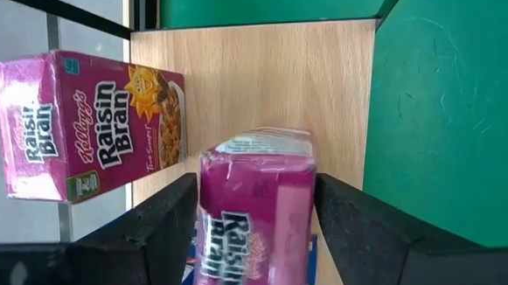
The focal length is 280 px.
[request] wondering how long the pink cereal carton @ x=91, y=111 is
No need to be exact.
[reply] About 120 millimetres.
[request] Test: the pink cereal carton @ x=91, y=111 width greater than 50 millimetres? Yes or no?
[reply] Yes.
